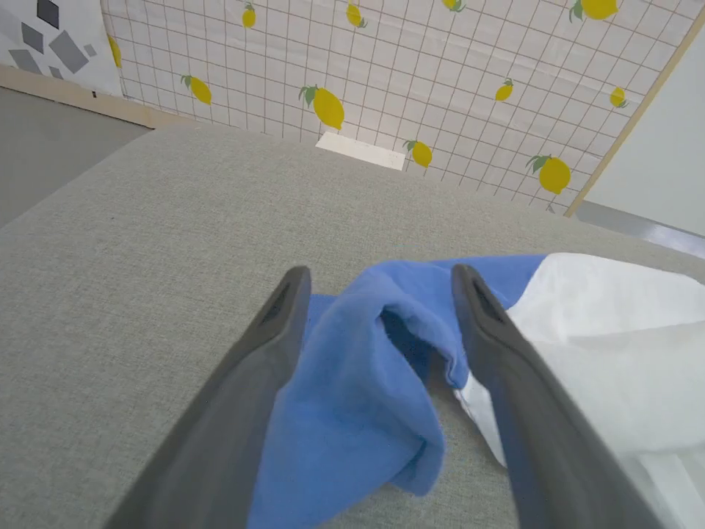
The spot at (632, 159) lies at roughly 93.3 cm from the camera.
The lemon-print panel located at (412, 73) sits 77.3 cm from the camera.
Relative to the camera, the spot at (60, 502) sits at a depth of 16.0 cm.
